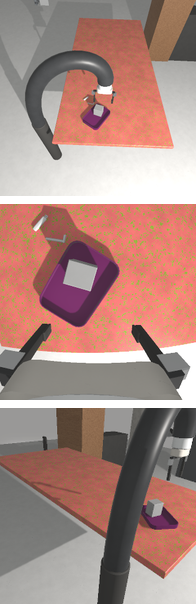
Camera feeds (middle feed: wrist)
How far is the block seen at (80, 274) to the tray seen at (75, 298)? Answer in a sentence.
A straight line from the block seen at (80, 274) to the tray seen at (75, 298) would be 9.2 centimeters long.

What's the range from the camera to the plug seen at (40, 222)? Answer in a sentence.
The distance between the lens and the plug seen at (40, 222) is 28.5 centimeters.

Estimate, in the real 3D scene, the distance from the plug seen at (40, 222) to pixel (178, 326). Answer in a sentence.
The direct distance between the plug seen at (40, 222) and pixel (178, 326) works out to 43.4 centimeters.

